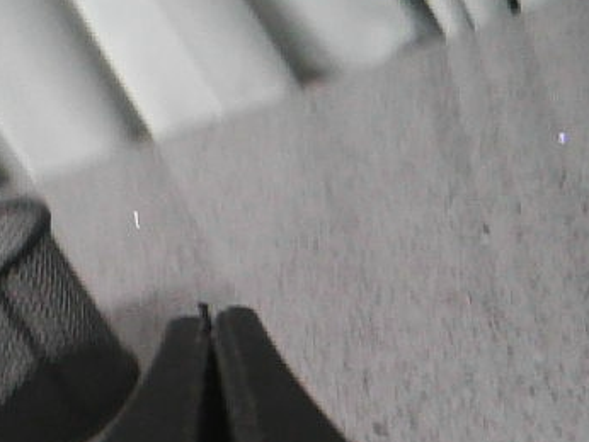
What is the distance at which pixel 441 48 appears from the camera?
583 mm

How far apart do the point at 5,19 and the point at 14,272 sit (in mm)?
376

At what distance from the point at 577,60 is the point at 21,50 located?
416 mm

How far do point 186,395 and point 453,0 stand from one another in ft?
1.852

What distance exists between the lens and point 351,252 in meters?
0.418

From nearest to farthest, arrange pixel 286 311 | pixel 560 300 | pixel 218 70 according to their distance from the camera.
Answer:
1. pixel 560 300
2. pixel 286 311
3. pixel 218 70

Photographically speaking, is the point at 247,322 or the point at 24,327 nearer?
the point at 247,322

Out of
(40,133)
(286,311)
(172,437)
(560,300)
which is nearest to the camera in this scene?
(172,437)

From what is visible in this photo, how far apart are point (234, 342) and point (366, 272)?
0.301 m

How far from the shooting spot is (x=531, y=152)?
16.97 inches

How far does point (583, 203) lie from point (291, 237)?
14.7 centimetres

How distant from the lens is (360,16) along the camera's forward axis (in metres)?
0.649

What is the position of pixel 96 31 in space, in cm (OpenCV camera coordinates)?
(-15.7, -15.0, 64.1)

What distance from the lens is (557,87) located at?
18.74 inches

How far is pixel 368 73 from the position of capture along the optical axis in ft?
1.956

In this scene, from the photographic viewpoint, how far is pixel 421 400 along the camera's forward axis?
1.052 feet

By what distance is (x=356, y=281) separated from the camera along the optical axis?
396 millimetres

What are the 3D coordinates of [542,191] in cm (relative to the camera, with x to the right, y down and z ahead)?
(11.4, -1.4, 40.0)

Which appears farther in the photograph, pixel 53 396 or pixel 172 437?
pixel 53 396

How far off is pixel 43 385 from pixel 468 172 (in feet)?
0.764

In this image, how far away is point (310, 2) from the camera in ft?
2.124

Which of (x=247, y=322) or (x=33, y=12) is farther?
(x=33, y=12)

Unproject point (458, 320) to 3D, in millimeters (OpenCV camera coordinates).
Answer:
(65, 39, 349)
